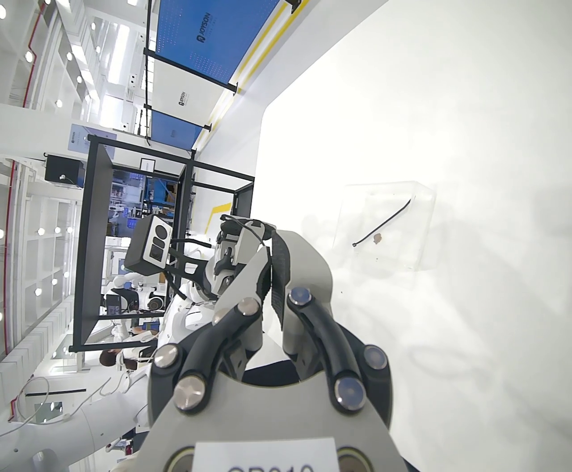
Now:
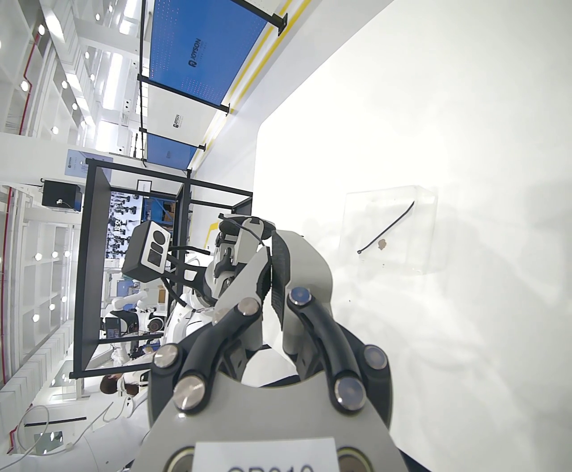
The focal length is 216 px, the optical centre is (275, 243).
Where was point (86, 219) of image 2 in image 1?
[87, 198]
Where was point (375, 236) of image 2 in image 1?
[371, 230]
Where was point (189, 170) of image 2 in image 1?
[194, 151]
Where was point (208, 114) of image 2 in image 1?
[215, 93]
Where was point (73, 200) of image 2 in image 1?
[76, 177]
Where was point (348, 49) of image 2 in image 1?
[360, 33]
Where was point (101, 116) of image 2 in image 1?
[106, 91]
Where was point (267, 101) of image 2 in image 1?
[275, 82]
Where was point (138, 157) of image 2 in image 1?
[142, 135]
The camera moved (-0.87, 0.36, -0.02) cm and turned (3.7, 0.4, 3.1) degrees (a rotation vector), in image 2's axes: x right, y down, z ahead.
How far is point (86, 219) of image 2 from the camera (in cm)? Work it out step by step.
In image 1: (87, 198)
Lens distortion: too large to triangulate
Estimated depth ≈ 73.7 cm
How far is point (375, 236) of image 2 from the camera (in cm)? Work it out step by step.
In image 1: (371, 230)
Lens distortion: small
Without the rotation = (371, 230) rotated by (-3.7, -0.4, -3.1) degrees = (368, 239)
Parallax in x = 368 - 375 = -7 px, too small to triangulate
Estimated depth ≈ 29.4 cm
